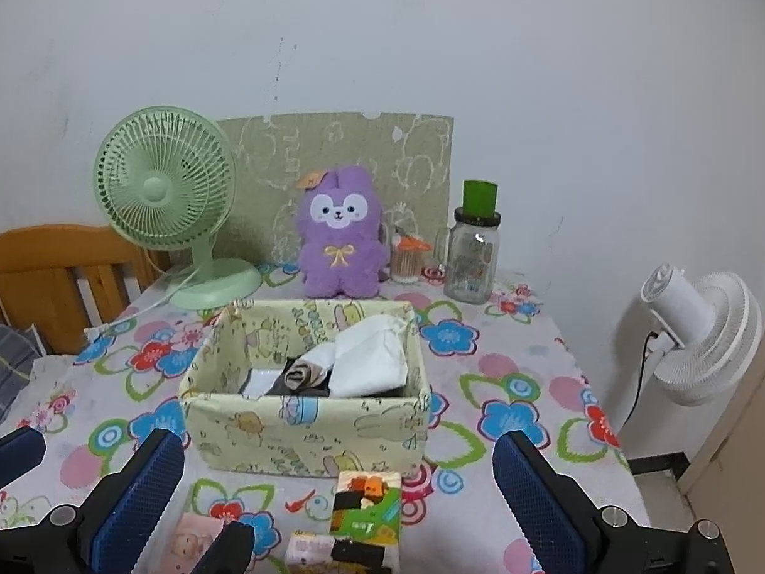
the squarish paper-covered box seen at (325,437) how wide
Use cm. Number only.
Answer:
19.5
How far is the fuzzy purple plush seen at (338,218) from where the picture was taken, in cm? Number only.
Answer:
58.9
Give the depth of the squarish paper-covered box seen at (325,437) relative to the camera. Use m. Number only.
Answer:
0.291
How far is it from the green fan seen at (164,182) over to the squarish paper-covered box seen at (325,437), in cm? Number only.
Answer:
38.8
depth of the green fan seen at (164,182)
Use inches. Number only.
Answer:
17.8
